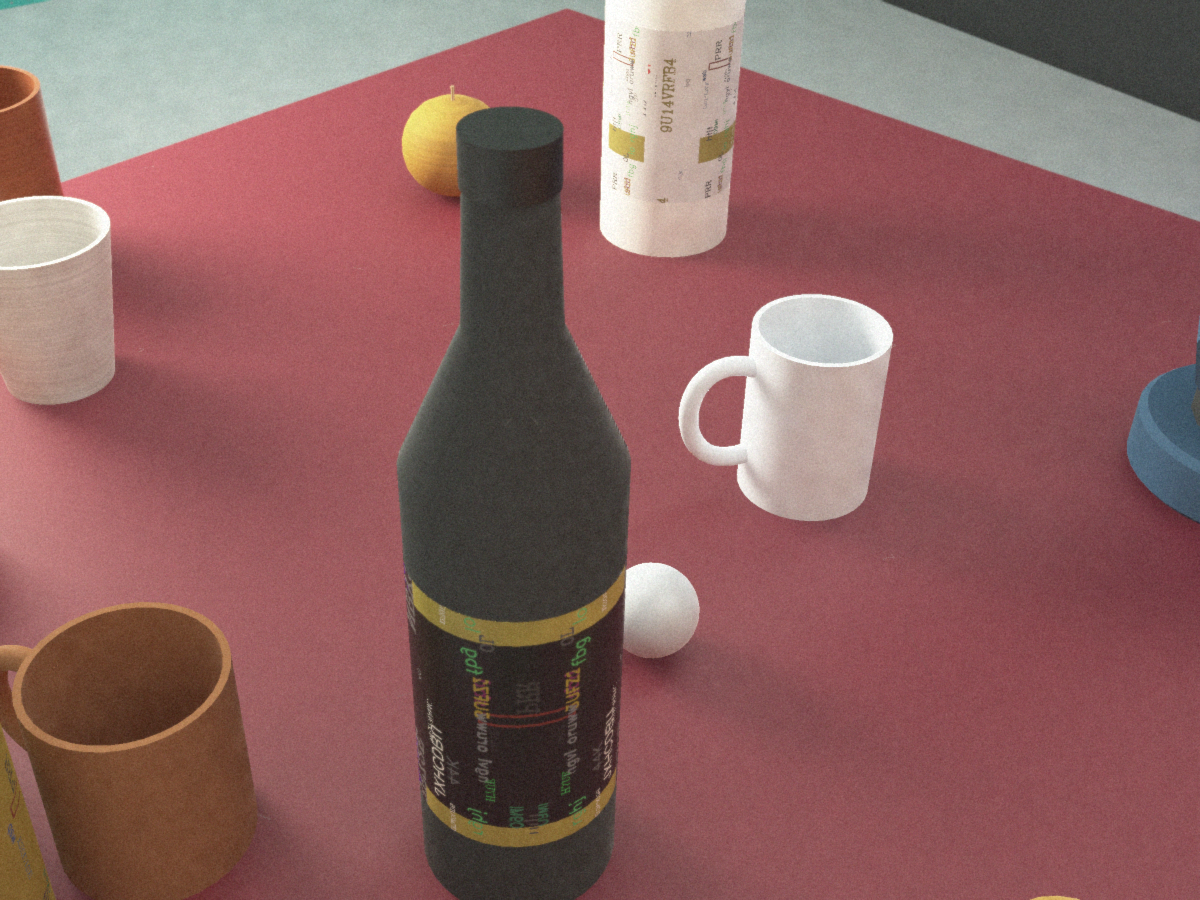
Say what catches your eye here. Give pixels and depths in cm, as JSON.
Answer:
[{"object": "mug", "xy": [802, 406], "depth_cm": 70.7}]

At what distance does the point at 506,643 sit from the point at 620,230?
21.77 inches

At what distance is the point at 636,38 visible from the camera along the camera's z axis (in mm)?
893

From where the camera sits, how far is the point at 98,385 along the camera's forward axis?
82.6 centimetres

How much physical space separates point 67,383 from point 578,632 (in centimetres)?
45.5

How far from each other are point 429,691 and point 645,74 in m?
0.522

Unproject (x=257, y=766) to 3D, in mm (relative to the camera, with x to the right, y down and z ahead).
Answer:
(-143, 132, 605)

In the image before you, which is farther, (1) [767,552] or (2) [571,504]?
(1) [767,552]

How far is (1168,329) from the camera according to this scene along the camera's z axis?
91.2 cm

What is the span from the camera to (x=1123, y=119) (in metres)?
2.842

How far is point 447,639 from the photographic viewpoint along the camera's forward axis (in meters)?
0.473

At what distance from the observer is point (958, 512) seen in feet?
2.479

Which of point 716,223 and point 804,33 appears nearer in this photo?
point 716,223

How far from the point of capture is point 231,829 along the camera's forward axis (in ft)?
1.816

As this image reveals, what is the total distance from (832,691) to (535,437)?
0.890 feet

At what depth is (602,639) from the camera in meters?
0.485

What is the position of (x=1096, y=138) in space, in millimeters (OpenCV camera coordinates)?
(948, -595, 2764)

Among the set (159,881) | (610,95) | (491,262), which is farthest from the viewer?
(610,95)
